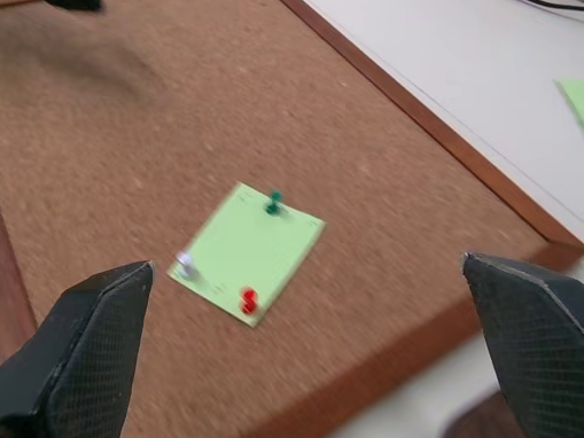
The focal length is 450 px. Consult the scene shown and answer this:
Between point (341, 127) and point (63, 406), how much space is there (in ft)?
0.830

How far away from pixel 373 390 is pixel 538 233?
5.49 inches

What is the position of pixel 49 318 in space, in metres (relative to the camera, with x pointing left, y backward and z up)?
(0.038, -0.069, -0.016)

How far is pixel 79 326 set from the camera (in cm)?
6.6

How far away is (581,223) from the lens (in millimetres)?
284

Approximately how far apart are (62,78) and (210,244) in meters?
0.159

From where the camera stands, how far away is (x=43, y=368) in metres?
0.059

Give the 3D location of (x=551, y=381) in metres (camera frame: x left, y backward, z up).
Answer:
(-0.041, -0.074, -0.026)

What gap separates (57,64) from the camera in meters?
0.287

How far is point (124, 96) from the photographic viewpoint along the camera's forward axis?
278mm

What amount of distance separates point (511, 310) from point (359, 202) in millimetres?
170

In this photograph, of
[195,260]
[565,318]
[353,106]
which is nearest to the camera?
[565,318]

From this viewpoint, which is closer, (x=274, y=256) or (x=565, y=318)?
(x=565, y=318)

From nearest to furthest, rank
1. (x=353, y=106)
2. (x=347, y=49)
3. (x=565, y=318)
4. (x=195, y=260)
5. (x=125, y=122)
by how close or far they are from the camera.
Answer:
(x=565, y=318), (x=195, y=260), (x=125, y=122), (x=353, y=106), (x=347, y=49)

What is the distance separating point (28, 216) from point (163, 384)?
0.111m

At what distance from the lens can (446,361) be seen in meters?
0.214

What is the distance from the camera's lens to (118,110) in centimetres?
26.9

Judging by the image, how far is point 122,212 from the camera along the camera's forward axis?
0.224m

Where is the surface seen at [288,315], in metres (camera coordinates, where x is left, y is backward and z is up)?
(0.002, -0.205, -0.044)

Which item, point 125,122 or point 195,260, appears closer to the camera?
point 195,260

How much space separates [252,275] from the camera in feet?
0.702

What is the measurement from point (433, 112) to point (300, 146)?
0.105 meters

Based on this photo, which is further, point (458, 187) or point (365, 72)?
point (365, 72)
